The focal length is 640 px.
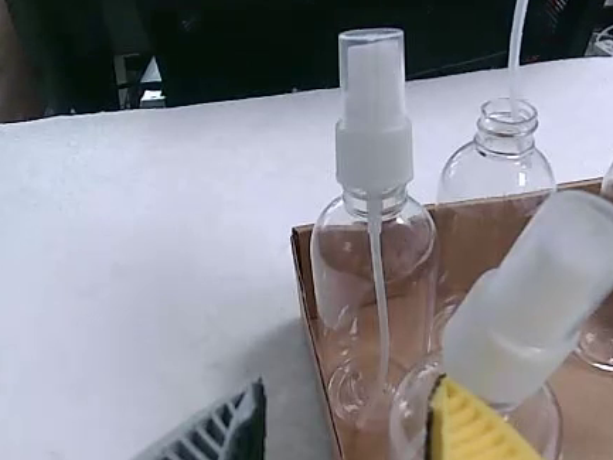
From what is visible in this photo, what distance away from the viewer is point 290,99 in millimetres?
489

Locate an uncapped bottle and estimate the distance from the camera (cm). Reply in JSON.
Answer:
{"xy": [508, 164], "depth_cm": 22.3}

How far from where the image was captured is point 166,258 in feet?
1.17

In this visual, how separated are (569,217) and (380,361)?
0.442 ft

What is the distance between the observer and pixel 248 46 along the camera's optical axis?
638 mm

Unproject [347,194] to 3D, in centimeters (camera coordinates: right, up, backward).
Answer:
(1.3, 1.1, -20.0)

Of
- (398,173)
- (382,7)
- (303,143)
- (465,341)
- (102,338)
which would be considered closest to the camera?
(465,341)

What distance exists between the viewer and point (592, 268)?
0.364 ft

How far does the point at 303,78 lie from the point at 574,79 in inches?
10.65

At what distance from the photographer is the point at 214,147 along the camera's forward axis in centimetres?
44.4

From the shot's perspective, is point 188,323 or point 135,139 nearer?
point 188,323

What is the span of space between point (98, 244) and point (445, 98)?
0.879ft

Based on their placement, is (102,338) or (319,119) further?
(319,119)

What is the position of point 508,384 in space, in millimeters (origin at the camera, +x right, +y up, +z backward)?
(43, -33, -134)

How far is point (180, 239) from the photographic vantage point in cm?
36.7

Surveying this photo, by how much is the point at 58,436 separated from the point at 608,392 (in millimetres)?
232

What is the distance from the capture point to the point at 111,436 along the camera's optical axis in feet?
0.88

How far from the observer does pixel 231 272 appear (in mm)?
342
